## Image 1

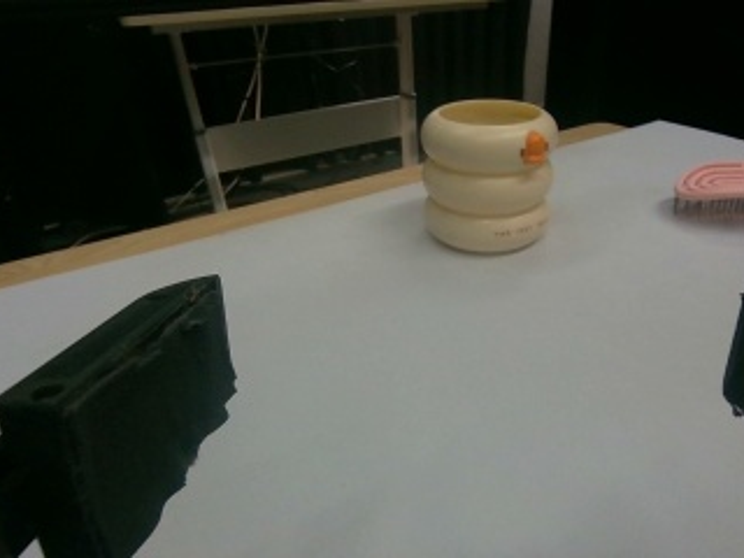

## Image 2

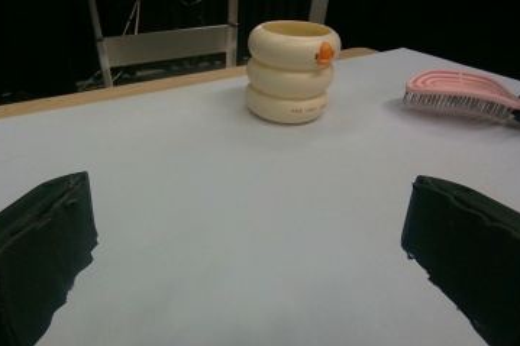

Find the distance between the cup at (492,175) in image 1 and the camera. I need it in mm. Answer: 360 mm.
